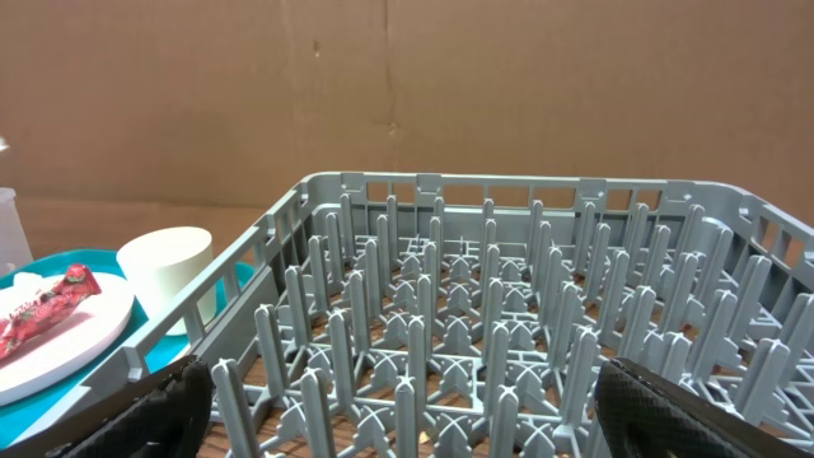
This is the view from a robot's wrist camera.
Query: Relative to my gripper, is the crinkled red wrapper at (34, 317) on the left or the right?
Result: Left
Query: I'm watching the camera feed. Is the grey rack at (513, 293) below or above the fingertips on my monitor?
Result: Above
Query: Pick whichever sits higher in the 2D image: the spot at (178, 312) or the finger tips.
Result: The spot at (178, 312)
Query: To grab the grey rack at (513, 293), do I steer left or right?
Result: Right
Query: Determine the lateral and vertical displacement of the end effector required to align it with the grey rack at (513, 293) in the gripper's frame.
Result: Right 10.6 cm / down 15.5 cm
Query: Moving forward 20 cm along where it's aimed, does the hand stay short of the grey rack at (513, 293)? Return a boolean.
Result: True
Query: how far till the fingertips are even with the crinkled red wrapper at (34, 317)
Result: 21.5 cm
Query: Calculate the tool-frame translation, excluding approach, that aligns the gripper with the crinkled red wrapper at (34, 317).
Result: Left 32.0 cm / down 14.6 cm
